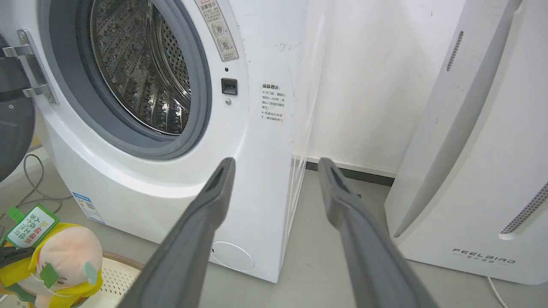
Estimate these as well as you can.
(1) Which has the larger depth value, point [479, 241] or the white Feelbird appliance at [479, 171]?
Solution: Point [479, 241].
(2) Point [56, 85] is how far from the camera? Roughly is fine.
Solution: 39 cm.
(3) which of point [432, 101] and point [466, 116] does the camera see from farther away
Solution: Point [432, 101].
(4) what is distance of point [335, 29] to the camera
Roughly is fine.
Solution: 64 cm.
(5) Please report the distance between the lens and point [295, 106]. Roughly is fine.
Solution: 26 cm.
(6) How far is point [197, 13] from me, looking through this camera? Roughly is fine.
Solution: 25 cm.
